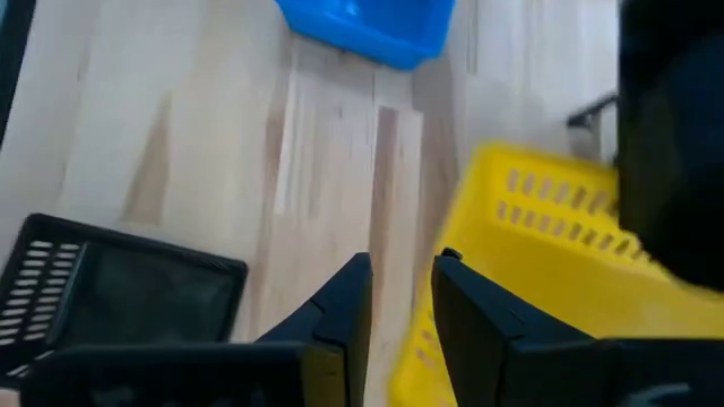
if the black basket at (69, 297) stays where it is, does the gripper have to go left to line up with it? yes
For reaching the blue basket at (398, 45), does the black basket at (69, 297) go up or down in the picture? up
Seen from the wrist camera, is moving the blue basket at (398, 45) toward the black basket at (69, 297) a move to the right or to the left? left
